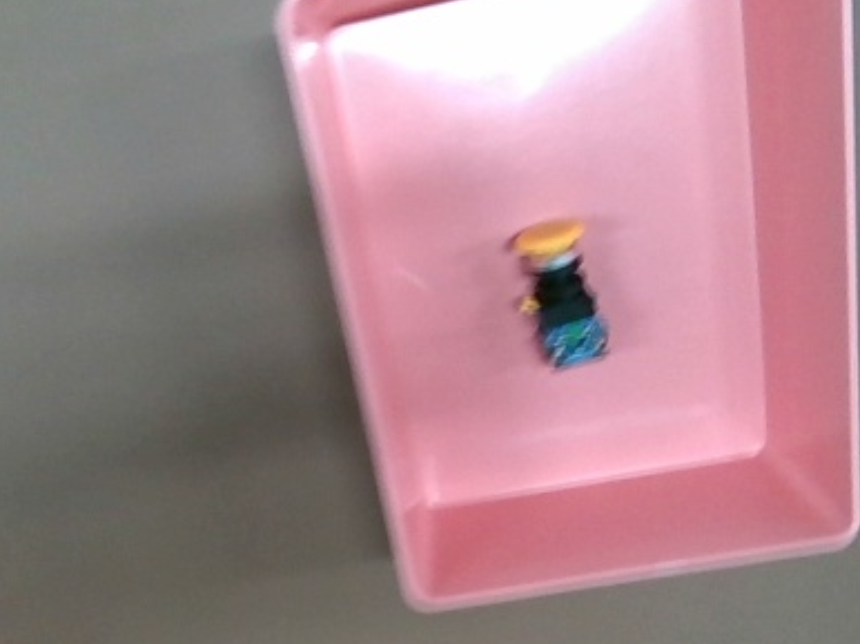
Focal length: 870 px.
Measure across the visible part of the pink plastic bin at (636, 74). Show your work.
Physical size ~ 25.0 cm
Edge pixels: (343, 313), (851, 200)
Apparent size = sqrt((851 - 343)**2 + (313 - 200)**2) = 520 px
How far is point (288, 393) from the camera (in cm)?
54.3
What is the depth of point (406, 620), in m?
0.595
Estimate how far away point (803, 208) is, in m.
0.436
